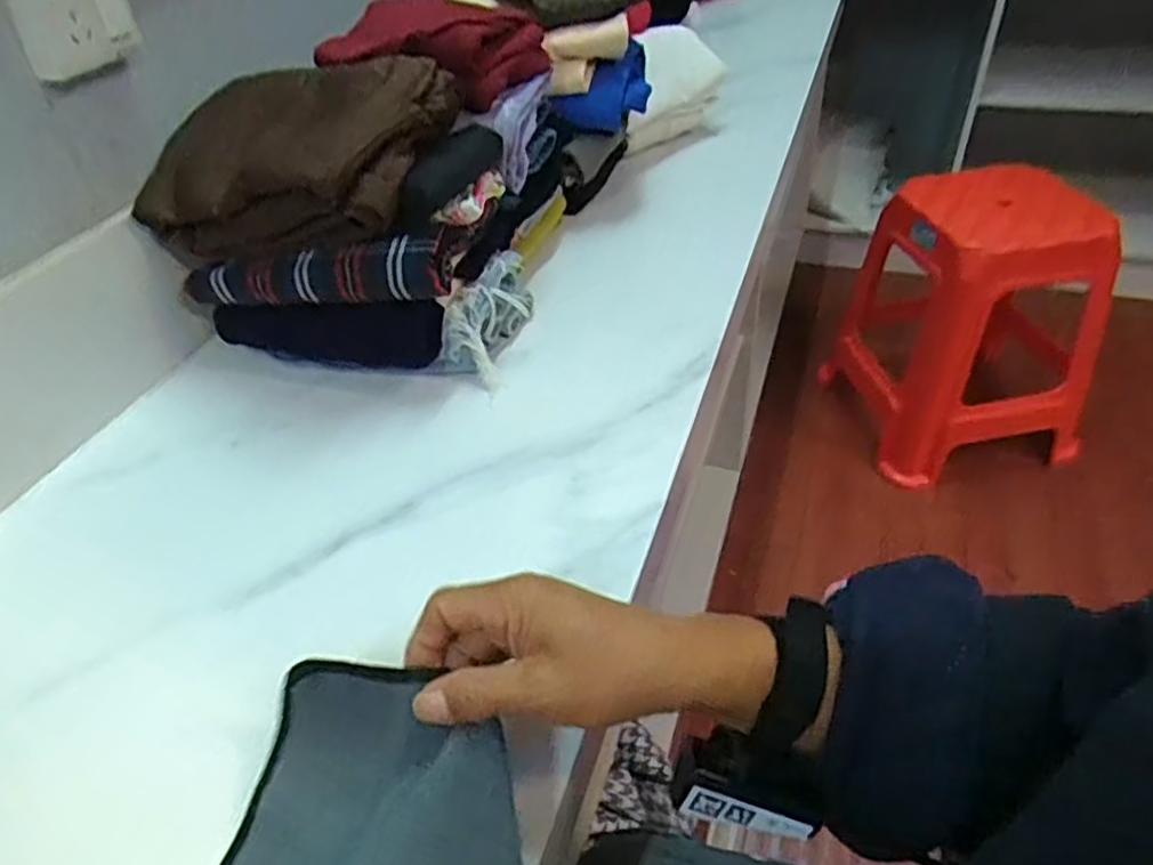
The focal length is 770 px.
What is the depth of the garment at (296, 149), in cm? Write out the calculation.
Edges: (144, 181), (445, 133)
Physical span ≈ 26.9 cm
Span in pixels = √((445 - 144)² + (181 - 133)²) = 305 px
Depth = focal length × physical span / span in pixels = 770 × 26.9 / 305 = 67.9 cm
